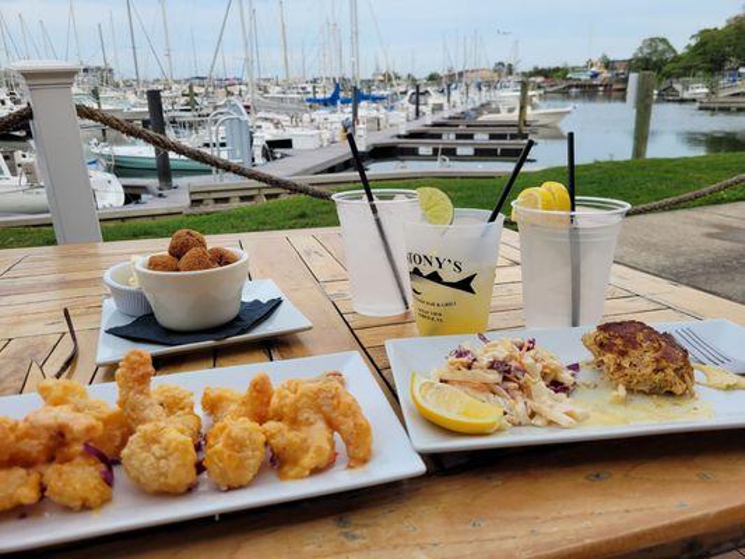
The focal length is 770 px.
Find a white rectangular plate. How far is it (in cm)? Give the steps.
Pixel: (260, 330)
Edge pixels: (98, 344), (302, 313)
Size in the image = sqrt((302 - 98)^2 + (344 - 313)^2) = 206 px
True size: about 19.3 cm
Depth = focal length * true size / size in the image = 770 * 19.3 / 206 = 72.1 cm
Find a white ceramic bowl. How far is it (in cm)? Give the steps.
Pixel: (194, 294)
Edge pixels: (147, 296), (242, 291)
Size in the image = sqrt((242 - 147)^2 + (296 - 291)^2) = 95 px
True size: about 8.4 cm
Depth = focal length * true size / size in the image = 770 * 8.4 / 95 = 68.1 cm
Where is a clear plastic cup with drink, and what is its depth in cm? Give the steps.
Pixel: (568, 260)
Edge pixels: (548, 326), (584, 196)
Size in the image = sqrt((584 - 548)^2 + (326 - 196)^2) = 135 px
True size: about 11.9 cm
Depth = focal length * true size / size in the image = 770 * 11.9 / 135 = 67.9 cm
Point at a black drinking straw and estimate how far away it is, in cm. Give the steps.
Pixel: (573, 232)
Edge pixels: (569, 133), (576, 324)
Size in the image = sqrt((576 - 569)^2 + (324 - 133)^2) = 191 px
True size: about 16.6 cm
Depth = focal length * true size / size in the image = 770 * 16.6 / 191 = 66.9 cm
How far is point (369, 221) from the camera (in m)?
0.74
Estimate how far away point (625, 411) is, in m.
0.55
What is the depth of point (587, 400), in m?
0.56
